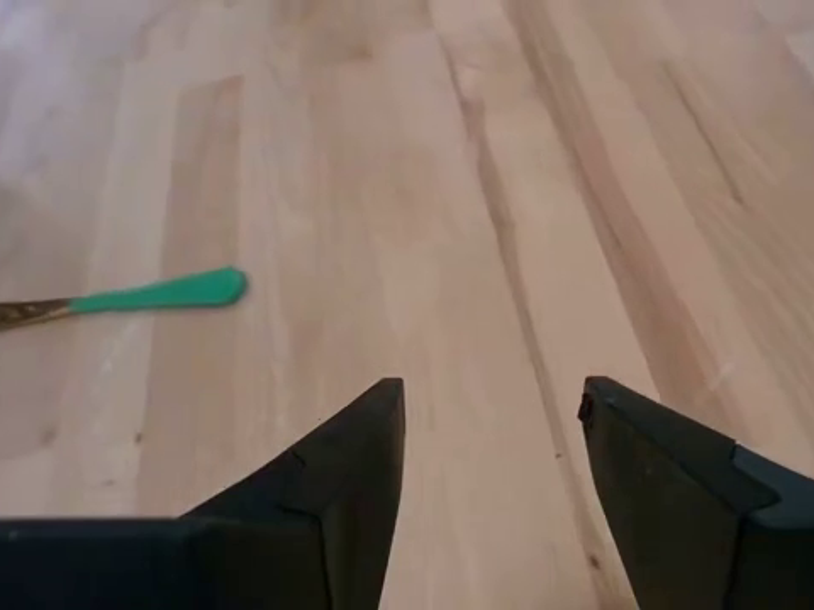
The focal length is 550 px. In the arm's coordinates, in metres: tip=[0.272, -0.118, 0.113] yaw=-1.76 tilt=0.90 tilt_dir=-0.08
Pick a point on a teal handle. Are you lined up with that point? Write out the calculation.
Teal handle: at (211, 288)
Spot straight below the gripper: (519, 522)
Error right in the picture ≈ -0.152 m
Error up in the picture ≈ 0.120 m
Picture right, in the arm's axes = (cos(yaw), sin(yaw)) = (cos(-1.76), sin(-1.76)) = (-0.188, -0.982)
Picture up, in the arm's axes = (-sin(yaw), cos(yaw)) = (0.982, -0.188)
Move = error right · picture right + error up · picture up = -0.152 · (-0.188, -0.982) + 0.120 · (0.982, -0.188) = (0.146, 0.127) m
New position = tip + move = (0.272, -0.118) + (0.146, 0.127) = (0.418, 0.009) m
Length of the move = √(0.146² + 0.127²) = 0.194 m
Lined up (within 0.02 m)? 0.194 ≥ 0.02, so no
